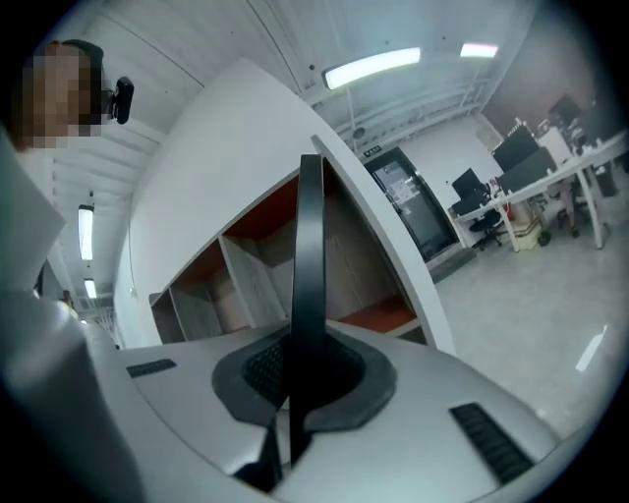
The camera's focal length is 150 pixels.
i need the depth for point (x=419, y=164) Approximately 102.3 in.
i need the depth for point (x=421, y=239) Approximately 100.9 in.
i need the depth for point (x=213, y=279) Approximately 18.2 in.
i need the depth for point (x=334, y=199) Approximately 13.4 in.
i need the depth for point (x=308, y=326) Approximately 2.9 in.
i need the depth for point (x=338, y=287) Approximately 13.0 in.
